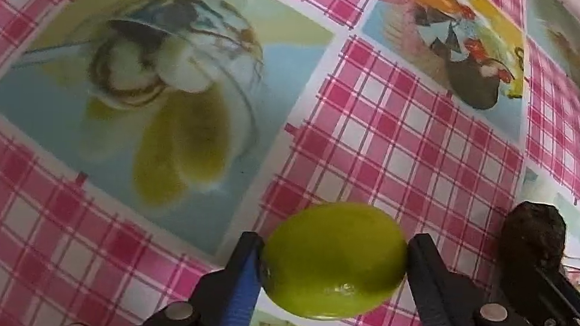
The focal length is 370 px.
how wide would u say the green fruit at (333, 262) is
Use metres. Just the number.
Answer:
0.043
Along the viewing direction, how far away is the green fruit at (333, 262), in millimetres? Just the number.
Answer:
100
